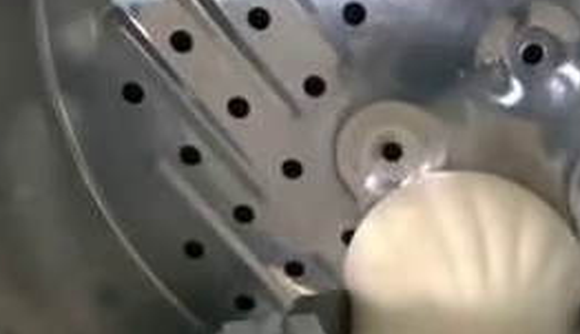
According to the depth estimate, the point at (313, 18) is 21 centimetres from the camera.
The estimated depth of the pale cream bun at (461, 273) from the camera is 21 centimetres.
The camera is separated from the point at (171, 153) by 23 centimetres.
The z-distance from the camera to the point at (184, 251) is 25 centimetres.
